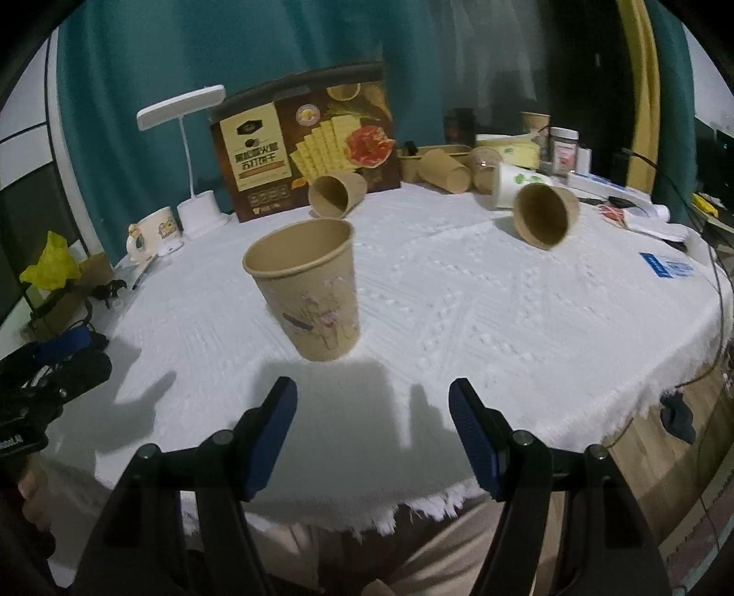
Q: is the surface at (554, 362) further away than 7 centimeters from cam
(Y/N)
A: Y.
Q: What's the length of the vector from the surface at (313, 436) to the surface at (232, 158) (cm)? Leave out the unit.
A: 49.7
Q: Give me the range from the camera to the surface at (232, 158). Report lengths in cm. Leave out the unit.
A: 42.4
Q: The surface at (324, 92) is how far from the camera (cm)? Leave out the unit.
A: 37.3
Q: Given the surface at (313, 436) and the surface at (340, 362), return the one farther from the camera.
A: surface at (340, 362)
